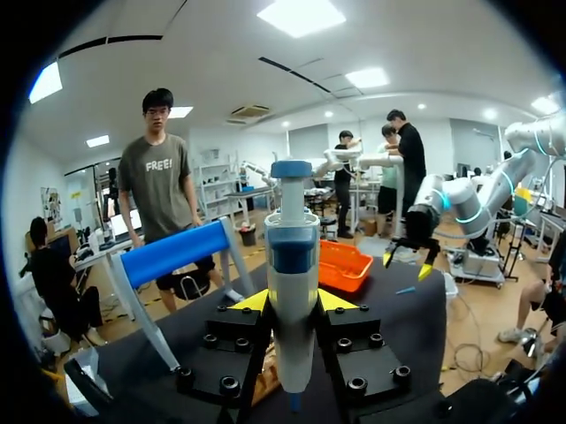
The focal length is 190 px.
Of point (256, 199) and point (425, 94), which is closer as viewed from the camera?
point (425, 94)

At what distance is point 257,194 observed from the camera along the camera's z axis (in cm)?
338.3

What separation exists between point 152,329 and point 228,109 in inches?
166.98

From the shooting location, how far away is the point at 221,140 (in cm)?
462.8

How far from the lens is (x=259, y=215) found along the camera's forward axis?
471.1cm

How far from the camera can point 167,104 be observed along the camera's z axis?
63.1 cm

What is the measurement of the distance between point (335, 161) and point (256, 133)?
4.713m

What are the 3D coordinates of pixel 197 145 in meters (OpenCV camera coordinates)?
(-2.424, -1.957, 4.148)

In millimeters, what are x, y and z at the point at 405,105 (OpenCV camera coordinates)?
(2512, -2541, 2984)

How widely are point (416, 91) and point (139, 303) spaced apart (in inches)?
164.42

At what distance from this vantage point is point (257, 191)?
11.506 feet

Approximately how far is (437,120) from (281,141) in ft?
17.140

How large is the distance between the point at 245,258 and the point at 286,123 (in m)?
4.250

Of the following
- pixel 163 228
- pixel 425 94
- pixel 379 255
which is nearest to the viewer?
pixel 163 228

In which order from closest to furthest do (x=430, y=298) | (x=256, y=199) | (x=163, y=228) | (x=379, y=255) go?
1. (x=430, y=298)
2. (x=163, y=228)
3. (x=379, y=255)
4. (x=256, y=199)

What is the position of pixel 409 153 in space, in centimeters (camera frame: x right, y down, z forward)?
(118.5, -67.6, 151.9)

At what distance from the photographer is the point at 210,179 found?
176.28 inches

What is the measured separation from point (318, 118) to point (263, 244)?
3875mm

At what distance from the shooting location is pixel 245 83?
91.15 inches

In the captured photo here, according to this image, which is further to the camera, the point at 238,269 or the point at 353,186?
the point at 353,186

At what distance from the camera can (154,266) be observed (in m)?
0.295

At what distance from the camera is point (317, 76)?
89.76 inches
